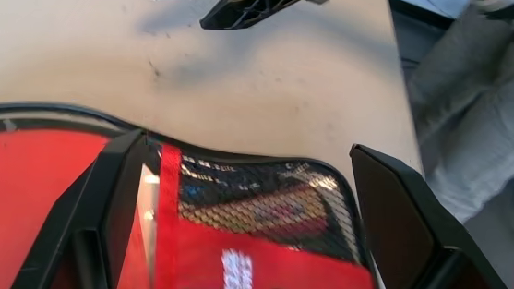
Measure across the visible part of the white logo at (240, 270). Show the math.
True size ≈ 1.5 cm
Edges: (223, 270), (252, 270)
Size in the image = 252 - 223 = 29 px
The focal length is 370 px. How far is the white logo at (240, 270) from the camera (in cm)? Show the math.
Distance from the camera = focal length × true size / size in the image = 370 × 1.5 / 29 = 19.1 cm
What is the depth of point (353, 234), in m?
0.225
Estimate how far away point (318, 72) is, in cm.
34.9
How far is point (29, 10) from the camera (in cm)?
30.4
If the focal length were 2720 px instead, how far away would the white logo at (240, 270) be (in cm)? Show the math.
Distance from the camera = focal length × true size / size in the image = 2720 × 1.5 / 29 = 140.7 cm
